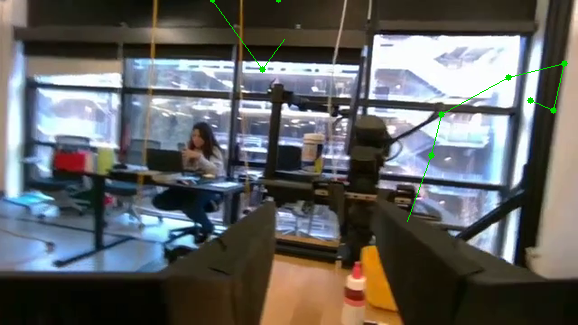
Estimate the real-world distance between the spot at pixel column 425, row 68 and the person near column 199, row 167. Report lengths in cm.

242

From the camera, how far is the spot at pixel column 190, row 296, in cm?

4

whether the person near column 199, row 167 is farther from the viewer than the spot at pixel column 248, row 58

No

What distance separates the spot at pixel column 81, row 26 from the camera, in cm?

332

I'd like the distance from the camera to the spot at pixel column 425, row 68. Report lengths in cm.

294

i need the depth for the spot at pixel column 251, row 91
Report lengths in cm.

317

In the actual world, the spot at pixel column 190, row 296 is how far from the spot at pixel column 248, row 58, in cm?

332

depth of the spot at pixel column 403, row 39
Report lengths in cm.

294

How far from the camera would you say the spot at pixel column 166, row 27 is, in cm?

318

